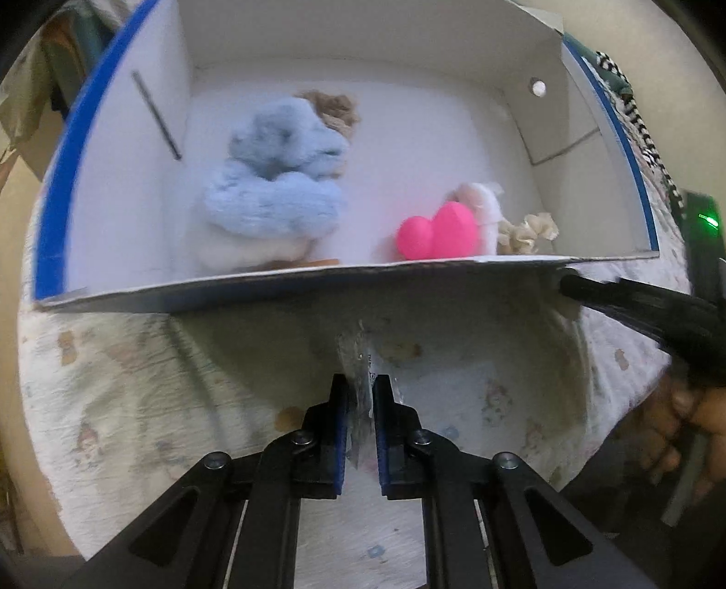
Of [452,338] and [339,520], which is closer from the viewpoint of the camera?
[339,520]

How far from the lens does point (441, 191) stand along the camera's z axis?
20.0 centimetres

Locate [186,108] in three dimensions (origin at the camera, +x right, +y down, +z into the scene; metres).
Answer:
(-0.135, -0.146, 0.152)

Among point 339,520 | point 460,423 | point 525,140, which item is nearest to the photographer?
point 339,520

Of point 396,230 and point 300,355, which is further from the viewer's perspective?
point 396,230

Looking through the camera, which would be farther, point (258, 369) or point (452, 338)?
point (452, 338)

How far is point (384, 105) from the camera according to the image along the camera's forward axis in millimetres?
197

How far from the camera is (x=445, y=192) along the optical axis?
7.93 inches

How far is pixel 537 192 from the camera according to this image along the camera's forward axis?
0.234 m

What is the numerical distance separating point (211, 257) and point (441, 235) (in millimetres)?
127

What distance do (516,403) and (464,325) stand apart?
7.0 centimetres

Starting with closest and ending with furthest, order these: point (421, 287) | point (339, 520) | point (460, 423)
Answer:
1. point (339, 520)
2. point (460, 423)
3. point (421, 287)

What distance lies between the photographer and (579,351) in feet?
0.645

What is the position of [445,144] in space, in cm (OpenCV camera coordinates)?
(6.9, -12.7, 20.8)

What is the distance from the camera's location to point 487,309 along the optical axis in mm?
189

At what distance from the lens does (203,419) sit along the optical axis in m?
0.125

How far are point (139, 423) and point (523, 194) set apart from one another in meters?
0.348

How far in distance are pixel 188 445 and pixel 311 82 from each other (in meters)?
0.271

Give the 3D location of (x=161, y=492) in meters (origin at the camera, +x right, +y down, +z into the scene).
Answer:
(-0.116, 0.112, 0.101)

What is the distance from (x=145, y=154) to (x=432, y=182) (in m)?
0.191

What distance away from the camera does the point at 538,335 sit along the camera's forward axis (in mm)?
193

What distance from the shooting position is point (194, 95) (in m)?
0.159

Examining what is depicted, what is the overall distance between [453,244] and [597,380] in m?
0.213
